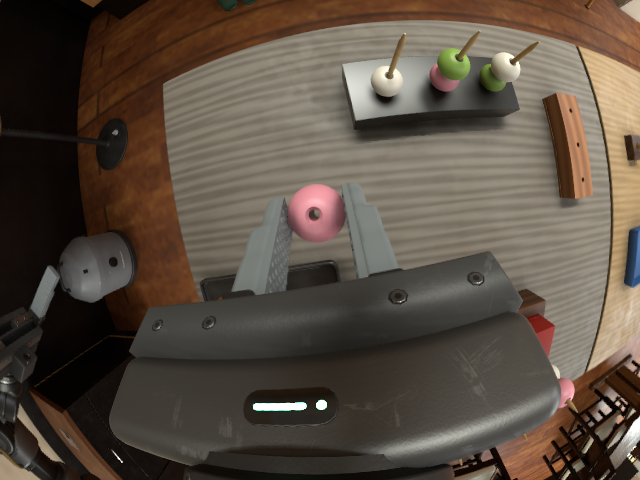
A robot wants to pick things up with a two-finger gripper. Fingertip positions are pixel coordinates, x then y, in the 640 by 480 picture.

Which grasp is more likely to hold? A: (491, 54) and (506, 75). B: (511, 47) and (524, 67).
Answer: B

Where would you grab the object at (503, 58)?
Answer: [[506, 47], [531, 69]]

